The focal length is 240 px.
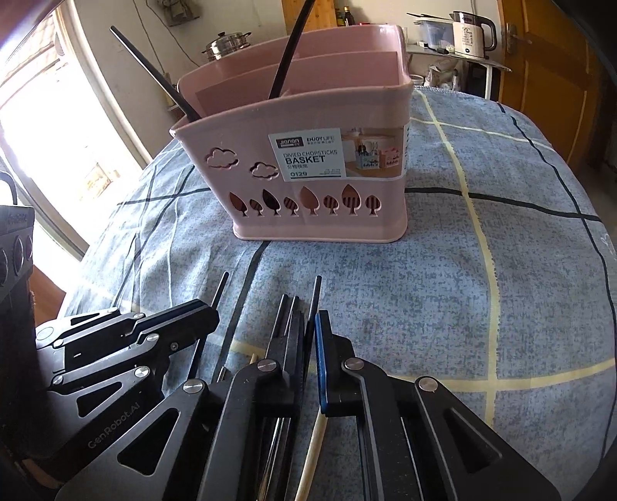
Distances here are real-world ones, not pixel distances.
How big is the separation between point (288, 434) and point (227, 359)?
64mm

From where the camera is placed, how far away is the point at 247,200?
16.7cm

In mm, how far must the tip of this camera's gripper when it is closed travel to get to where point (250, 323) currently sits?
44

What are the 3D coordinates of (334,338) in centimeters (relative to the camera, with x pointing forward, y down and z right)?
(10.1, 3.5, 1.2)

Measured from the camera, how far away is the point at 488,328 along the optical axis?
0.357 feet

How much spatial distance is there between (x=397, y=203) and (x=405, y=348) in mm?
90

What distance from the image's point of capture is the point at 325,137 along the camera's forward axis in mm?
110

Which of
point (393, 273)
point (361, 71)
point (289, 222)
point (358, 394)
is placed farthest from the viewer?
point (289, 222)

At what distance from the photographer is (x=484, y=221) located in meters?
0.149

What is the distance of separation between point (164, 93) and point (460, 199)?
1606 mm

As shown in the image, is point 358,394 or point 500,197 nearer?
point 358,394

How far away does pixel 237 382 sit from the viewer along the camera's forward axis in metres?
0.071

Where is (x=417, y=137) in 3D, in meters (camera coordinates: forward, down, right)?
(0.230, -0.142, 0.130)

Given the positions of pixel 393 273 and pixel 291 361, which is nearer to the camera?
pixel 291 361

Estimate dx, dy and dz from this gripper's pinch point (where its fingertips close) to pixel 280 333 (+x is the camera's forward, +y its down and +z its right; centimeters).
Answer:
(1.2, 1.0, -1.7)

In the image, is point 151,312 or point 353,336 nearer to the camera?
point 353,336

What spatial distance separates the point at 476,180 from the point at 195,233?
27.9 centimetres

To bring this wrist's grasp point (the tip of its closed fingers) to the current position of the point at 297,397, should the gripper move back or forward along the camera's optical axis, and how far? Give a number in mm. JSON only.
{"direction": "back", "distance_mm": 60}

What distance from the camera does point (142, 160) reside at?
109.8 centimetres

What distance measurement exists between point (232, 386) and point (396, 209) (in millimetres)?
137

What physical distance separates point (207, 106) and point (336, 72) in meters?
0.095

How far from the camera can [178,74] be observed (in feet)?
3.317

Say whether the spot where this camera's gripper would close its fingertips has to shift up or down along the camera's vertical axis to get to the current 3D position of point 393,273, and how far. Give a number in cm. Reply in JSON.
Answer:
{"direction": "up", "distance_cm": 2.7}

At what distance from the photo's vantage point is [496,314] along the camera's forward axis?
111 mm

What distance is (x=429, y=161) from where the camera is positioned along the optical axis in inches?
7.95

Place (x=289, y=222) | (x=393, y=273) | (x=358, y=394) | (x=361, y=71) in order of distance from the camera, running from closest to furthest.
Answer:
(x=358, y=394) < (x=361, y=71) < (x=393, y=273) < (x=289, y=222)

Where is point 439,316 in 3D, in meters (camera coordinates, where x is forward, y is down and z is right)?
(0.123, 0.035, 0.079)
